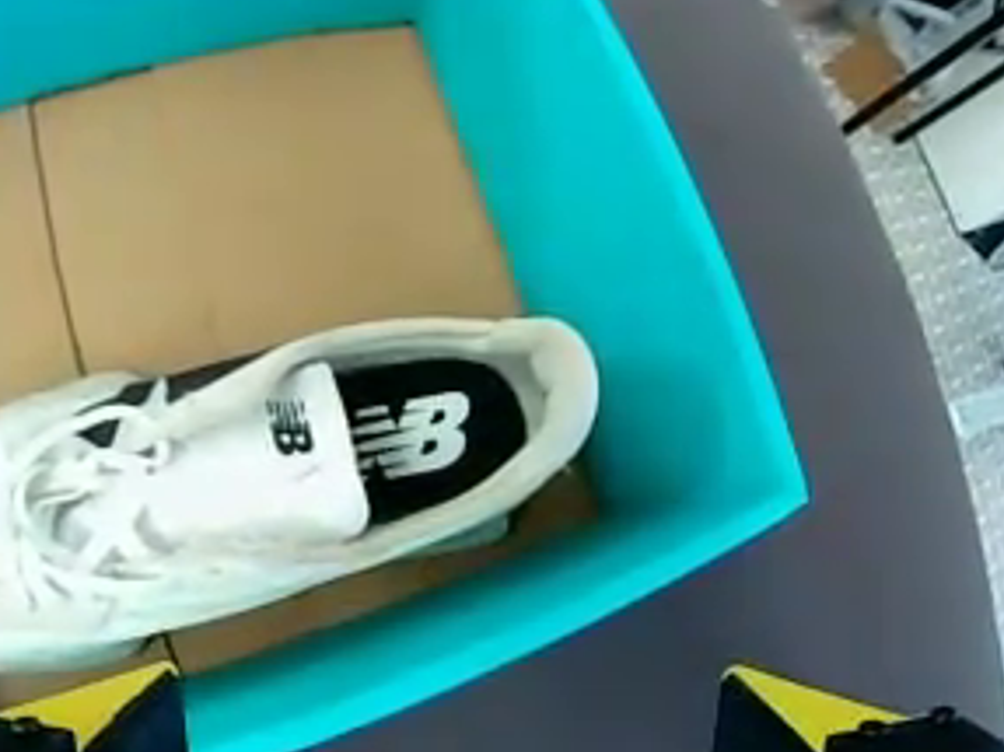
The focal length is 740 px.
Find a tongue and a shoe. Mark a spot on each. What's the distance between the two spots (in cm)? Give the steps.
Tongue: at (257, 477), depth ≈ 21.1 cm
Shoe: at (110, 512), depth ≈ 20.7 cm
Gap in the image plane ≈ 4.9 cm
Depth gap = 21.1 - 20.7 = 0.4 cm
Straight-line distance = √(gap in the image plane² + depth gap²) = √(4.9² + 0.4²) = 4.9 cm
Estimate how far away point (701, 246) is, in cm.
23.6
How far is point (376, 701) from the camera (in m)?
0.178
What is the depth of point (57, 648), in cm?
21.4
